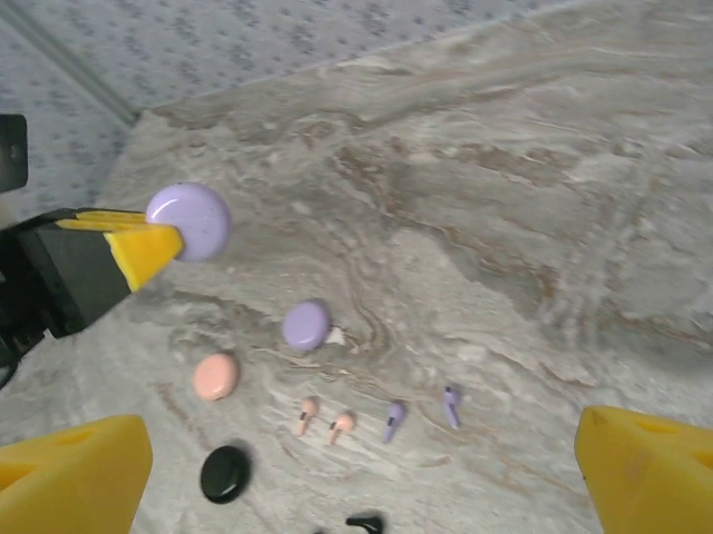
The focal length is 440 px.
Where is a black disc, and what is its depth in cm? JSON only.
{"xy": [225, 473], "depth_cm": 39.1}
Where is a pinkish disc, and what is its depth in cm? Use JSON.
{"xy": [215, 376], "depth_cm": 44.3}
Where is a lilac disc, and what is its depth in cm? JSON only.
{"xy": [305, 325], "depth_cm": 42.6}
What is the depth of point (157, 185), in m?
0.688
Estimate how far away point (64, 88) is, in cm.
76.4
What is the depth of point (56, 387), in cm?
56.7
